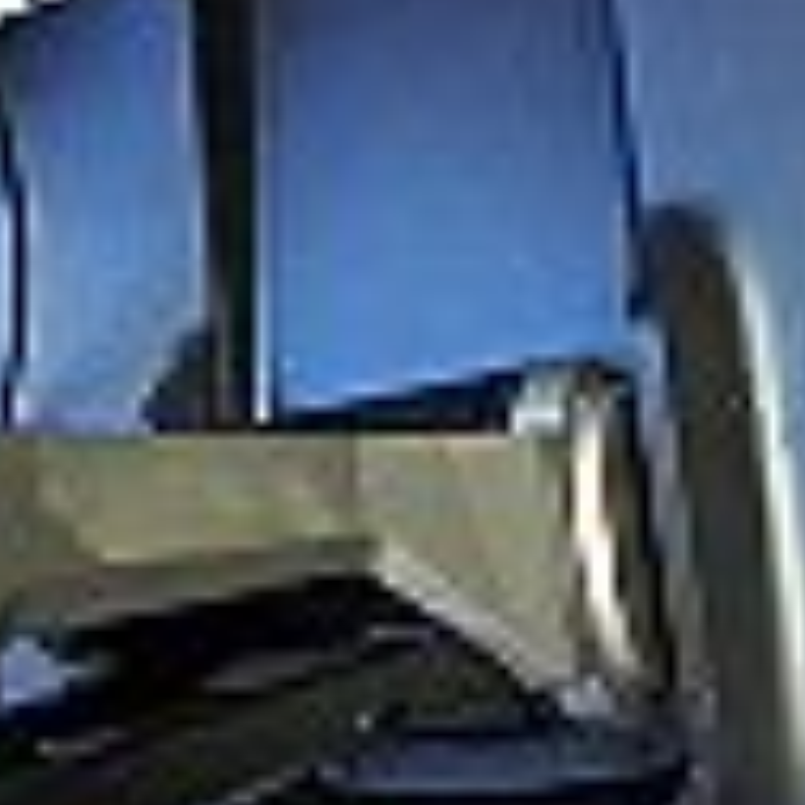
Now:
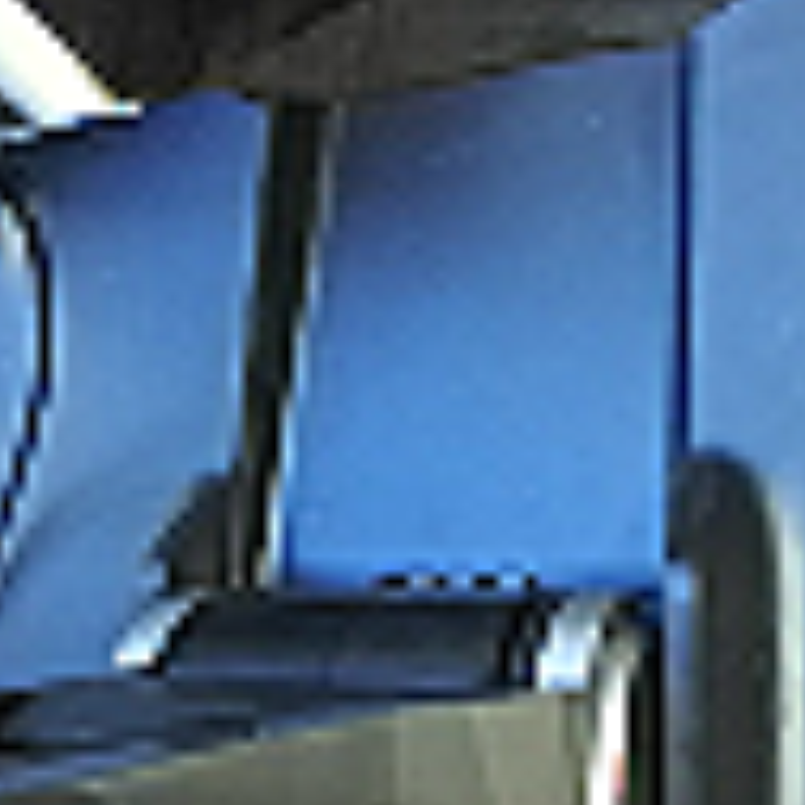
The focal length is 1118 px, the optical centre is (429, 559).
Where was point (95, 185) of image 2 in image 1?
[31, 77]
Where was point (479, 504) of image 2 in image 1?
[449, 317]
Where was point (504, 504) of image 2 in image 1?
[474, 313]
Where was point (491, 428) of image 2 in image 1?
[451, 239]
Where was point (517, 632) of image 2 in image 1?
[491, 395]
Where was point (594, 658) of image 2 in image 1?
[567, 404]
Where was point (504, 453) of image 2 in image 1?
[467, 261]
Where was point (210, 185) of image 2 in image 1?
[146, 54]
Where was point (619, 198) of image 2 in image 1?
out of view
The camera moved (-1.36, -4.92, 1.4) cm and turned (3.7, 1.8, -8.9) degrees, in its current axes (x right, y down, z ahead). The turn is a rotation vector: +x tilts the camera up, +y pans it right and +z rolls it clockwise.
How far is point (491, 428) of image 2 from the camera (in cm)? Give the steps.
In image 1: (451, 239)
Lens distortion: small
Without the rotation = (451, 239) rotated by (-3.7, -1.8, 8.9) degrees = (459, 320)
Parallax in y = 320 - 428 = -108 px
Pixels from centre = 320 - 559 = -239 px
Depth = (focal length * move down - pixels from centre * move ahead) / parallax = (1118 * (-4.92) - (-239) * 1.4) / (-108) = (-5500.56 - (-334.6)) / (-108) = -5165.96 / (-108) = 47.8 cm
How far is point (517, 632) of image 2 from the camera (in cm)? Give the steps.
In image 1: (491, 395)
Lens distortion: small
Without the rotation = (491, 395) rotated by (-3.7, -1.8, 8.9) degrees = (474, 477)
Parallax in y = 477 - 632 = -155 px
Pixels from centre = 477 - 559 = -82 px
Depth = (focal length * move down - pixels from centre * move ahead) / parallax = (1118 * (-4.92) - (-82) * 1.4) / (-155) = (-5500.56 - (-114.8)) / (-155) = -5385.76 / (-155) = 34.7 cm
